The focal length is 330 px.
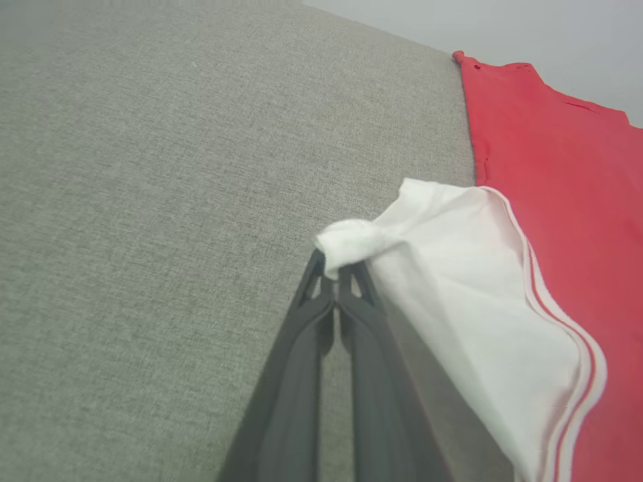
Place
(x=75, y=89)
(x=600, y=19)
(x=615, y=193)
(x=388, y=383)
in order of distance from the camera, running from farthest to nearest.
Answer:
1. (x=600, y=19)
2. (x=615, y=193)
3. (x=75, y=89)
4. (x=388, y=383)

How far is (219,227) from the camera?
0.173 meters

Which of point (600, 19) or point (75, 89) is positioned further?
point (600, 19)

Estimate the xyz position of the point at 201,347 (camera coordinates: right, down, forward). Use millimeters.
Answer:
(-52, 46, 146)

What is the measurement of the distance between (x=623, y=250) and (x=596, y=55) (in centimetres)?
50.7

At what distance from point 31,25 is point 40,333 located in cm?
26.5

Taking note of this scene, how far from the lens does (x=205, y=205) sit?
17.8 centimetres

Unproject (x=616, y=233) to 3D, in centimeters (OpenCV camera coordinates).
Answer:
(22.1, -0.5, 22.1)

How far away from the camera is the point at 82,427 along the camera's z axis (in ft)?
0.413

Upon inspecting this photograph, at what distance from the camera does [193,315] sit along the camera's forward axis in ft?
0.498

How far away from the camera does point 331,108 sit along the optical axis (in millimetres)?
241

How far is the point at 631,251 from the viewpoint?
0.213m

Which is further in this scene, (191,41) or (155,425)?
(191,41)

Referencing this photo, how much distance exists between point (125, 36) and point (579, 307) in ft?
1.224

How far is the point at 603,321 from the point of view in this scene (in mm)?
173

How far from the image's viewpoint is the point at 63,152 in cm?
18.3

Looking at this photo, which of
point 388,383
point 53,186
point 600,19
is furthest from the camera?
point 600,19

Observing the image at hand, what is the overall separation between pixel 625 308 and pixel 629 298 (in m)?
0.011

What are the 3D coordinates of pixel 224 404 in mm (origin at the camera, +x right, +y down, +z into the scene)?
(-39, 66, 137)

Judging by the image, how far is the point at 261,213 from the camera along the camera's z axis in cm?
18.0

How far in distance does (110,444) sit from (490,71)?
45.8 cm

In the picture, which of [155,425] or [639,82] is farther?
[639,82]

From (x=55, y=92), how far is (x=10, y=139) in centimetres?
4.4
